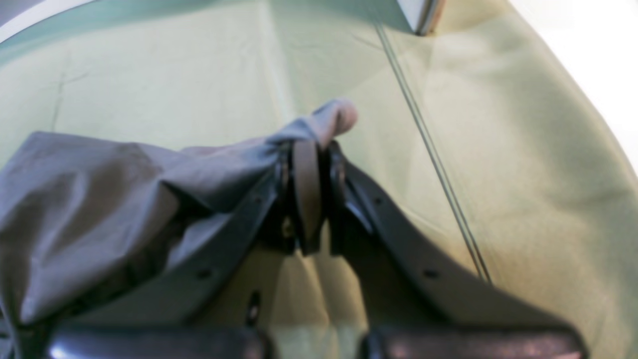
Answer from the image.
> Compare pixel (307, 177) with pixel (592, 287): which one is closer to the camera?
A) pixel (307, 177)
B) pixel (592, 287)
A)
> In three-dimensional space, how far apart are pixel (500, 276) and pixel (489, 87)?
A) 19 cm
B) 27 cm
A)
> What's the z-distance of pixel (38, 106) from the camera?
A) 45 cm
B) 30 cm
B)
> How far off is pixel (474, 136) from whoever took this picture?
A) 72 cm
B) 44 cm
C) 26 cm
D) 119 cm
C)
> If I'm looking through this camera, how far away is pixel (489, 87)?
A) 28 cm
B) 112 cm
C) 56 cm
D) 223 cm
A)
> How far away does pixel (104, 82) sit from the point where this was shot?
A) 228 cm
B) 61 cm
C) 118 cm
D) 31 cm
D)
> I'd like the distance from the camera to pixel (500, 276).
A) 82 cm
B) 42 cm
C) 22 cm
C)
